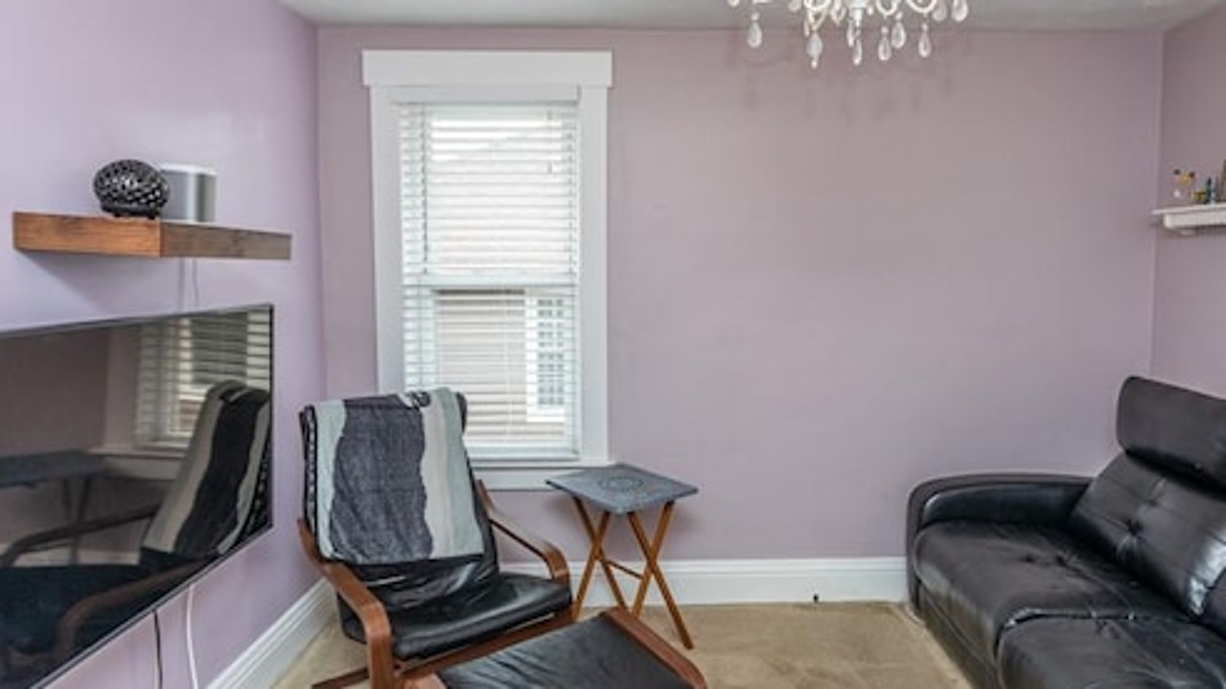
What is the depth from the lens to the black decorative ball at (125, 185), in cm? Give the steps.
Opposite edges: (92, 189), (168, 190)
Real size across the view ~ 17.4 cm
Size in the image = sqrt((168 - 92)**2 + (190 - 189)**2) = 76 px
Focal length ~ 770 px
Depth = focal length * real size / size in the image = 770 * 17.4 / 76 = 176.3 cm
